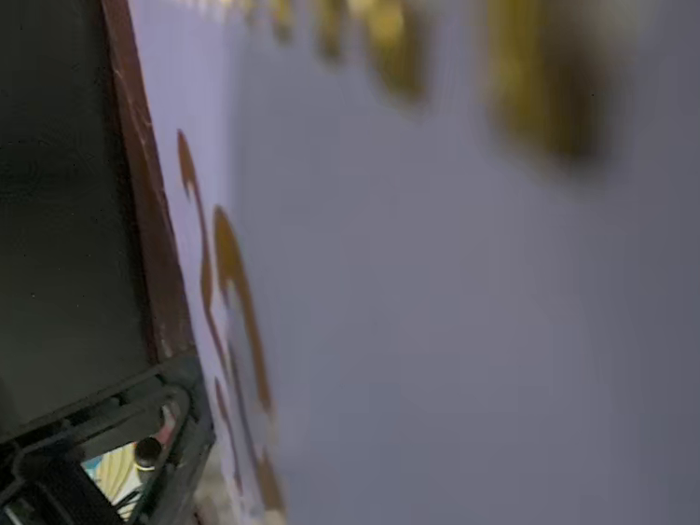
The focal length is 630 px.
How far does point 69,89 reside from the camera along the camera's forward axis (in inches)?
9.04

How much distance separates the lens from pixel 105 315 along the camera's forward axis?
0.962 feet

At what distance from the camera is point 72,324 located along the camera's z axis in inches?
11.17

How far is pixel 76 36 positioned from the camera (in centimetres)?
22.2

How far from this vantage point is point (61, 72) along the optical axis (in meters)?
0.225

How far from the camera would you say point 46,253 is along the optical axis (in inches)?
10.11

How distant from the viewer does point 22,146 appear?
0.750 feet

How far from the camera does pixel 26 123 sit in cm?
22.5
